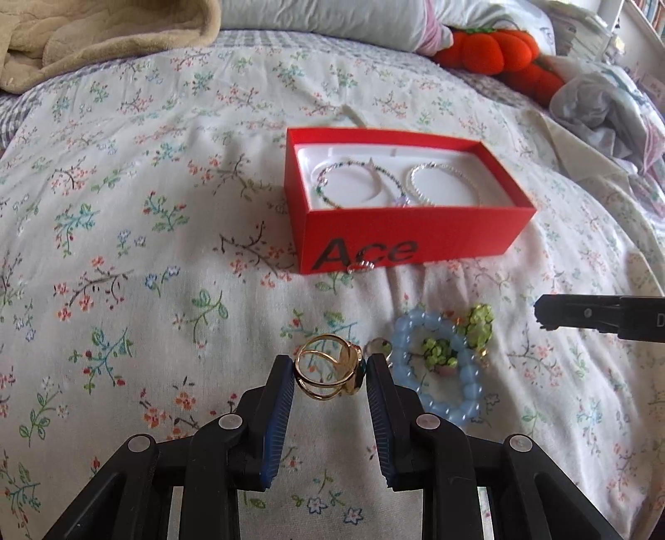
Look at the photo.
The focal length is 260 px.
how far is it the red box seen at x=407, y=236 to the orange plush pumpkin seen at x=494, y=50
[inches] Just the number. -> 31.6
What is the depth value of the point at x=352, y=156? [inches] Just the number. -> 8.9
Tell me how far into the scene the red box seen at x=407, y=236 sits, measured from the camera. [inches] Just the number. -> 7.5
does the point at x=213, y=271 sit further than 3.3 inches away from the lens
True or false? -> true
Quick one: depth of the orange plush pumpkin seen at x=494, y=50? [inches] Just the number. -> 22.4
